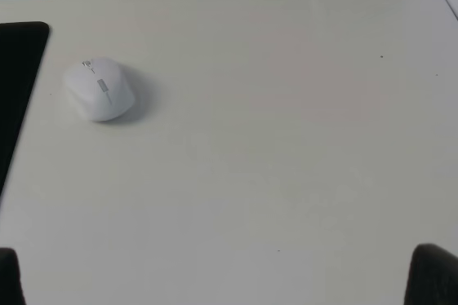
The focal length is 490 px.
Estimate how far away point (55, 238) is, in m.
0.423
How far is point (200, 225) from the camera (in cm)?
42.1
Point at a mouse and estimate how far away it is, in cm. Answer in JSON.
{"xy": [95, 81], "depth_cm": 49.4}
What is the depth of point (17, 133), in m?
0.504
